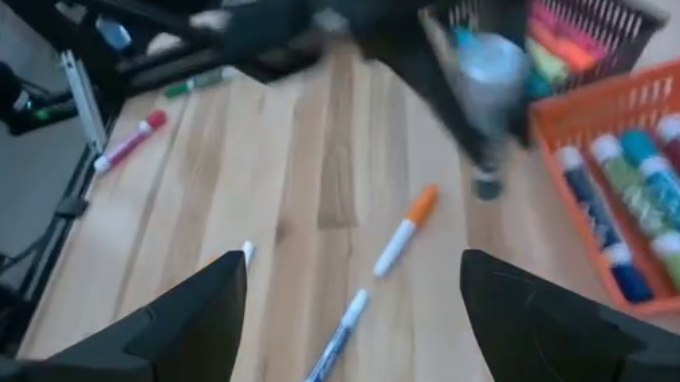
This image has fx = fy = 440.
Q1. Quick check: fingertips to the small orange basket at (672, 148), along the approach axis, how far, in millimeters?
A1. 187

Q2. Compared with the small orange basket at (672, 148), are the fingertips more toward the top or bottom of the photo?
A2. bottom

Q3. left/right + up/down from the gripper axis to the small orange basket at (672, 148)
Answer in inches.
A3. 9.2 to the right, 0.8 down

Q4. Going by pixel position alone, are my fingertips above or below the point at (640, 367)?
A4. above

